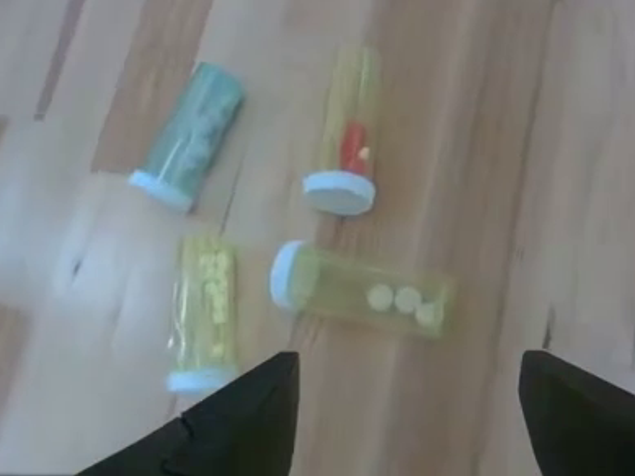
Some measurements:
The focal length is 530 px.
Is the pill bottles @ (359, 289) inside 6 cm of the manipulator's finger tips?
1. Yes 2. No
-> 2
